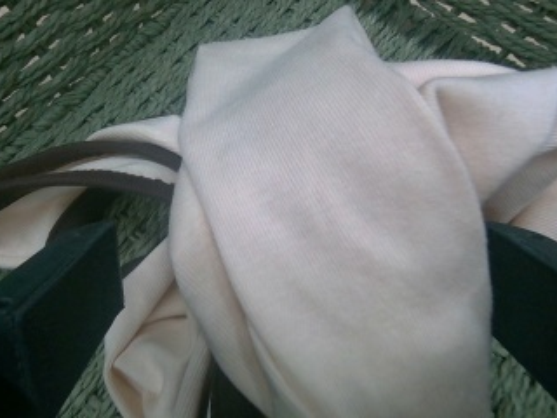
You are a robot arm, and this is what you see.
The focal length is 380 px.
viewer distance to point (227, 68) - 11.6cm
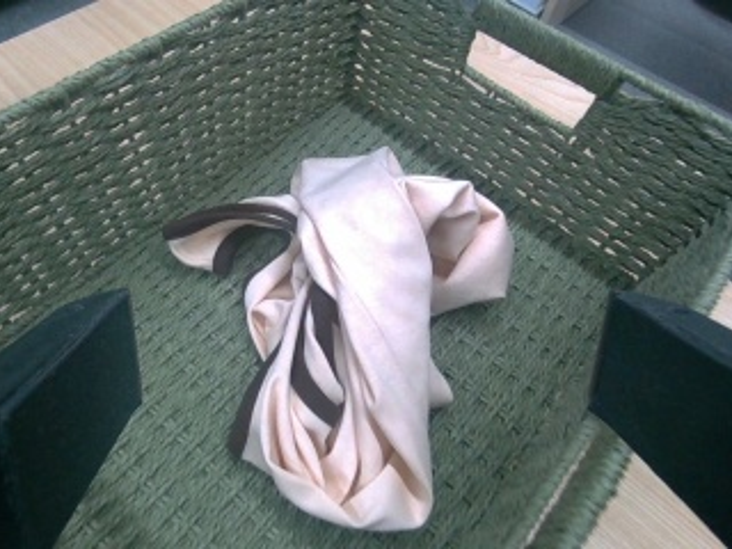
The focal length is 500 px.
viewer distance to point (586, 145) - 30.0cm
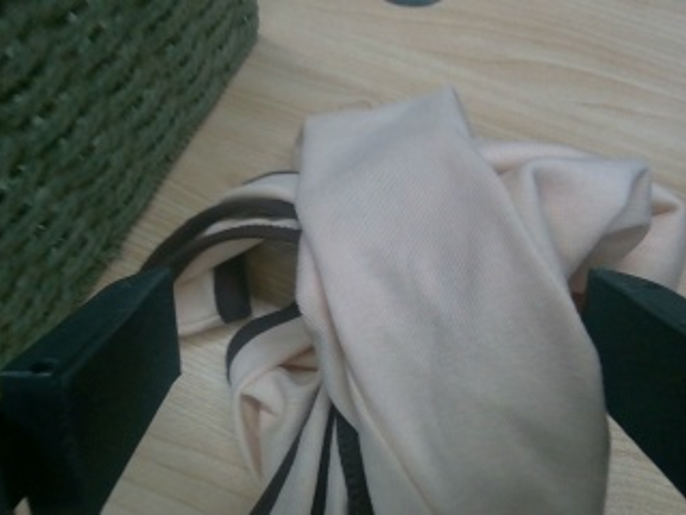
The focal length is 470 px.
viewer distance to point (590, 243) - 10.3cm
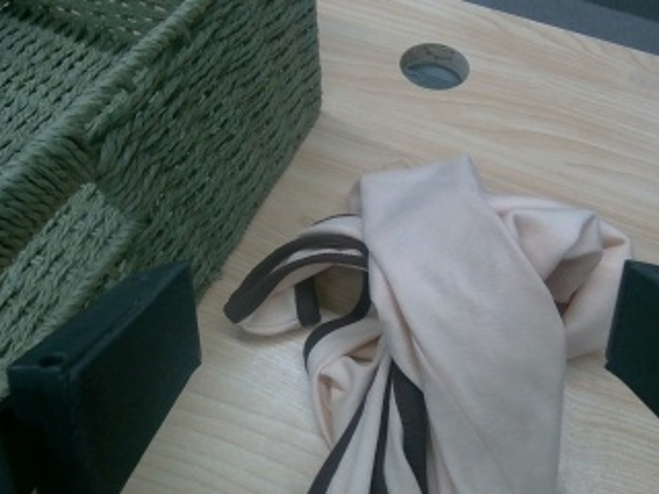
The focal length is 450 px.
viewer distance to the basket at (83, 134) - 13.5cm
